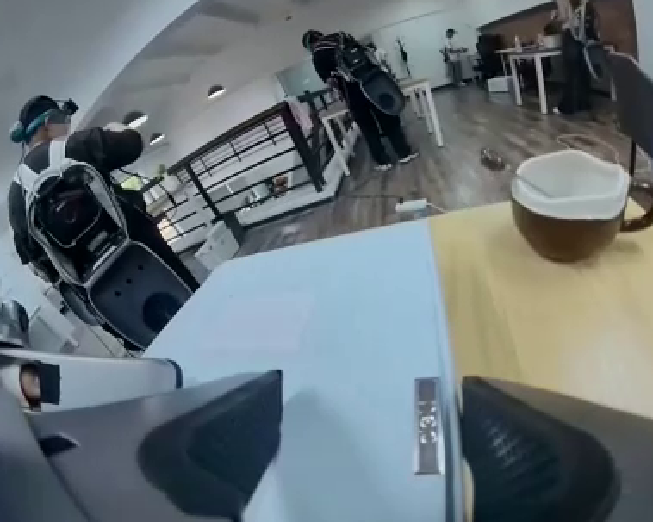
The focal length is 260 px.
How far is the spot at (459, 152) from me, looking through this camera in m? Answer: 2.27 m.
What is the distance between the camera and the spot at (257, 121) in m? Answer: 2.25 m.
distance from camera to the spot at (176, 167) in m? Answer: 2.64 m.
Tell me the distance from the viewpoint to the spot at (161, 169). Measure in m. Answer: 2.51 m.
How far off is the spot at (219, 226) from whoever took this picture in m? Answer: 2.45 m.
